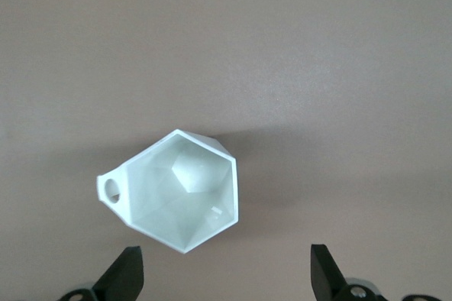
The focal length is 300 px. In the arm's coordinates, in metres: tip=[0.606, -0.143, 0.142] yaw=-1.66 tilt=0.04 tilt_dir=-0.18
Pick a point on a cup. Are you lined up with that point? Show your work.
Cup: at (183, 192)
Where the gripper would land: (234, 191)
Offset right in the image ≈ -0.049 m
Offset up in the image ≈ 0.003 m
Image right, in the arm's axes = (cos(yaw), sin(yaw)) = (cos(-1.66), sin(-1.66)) = (-0.089, -0.996)
Image up, in the arm's axes = (-sin(yaw), cos(yaw)) = (0.996, -0.089)
Move = offset right · image right + offset up · image up = -0.049 · (-0.089, -0.996) + 0.003 · (0.996, -0.089) = (0.007, 0.049) m
New position = tip + move = (0.606, -0.143) + (0.007, 0.049) = (0.613, -0.094) m
Length of the move = √(0.007² + 0.049²) = 0.049 m
Lined up (within 0.02 m)? 0.049 ≥ 0.02, so no
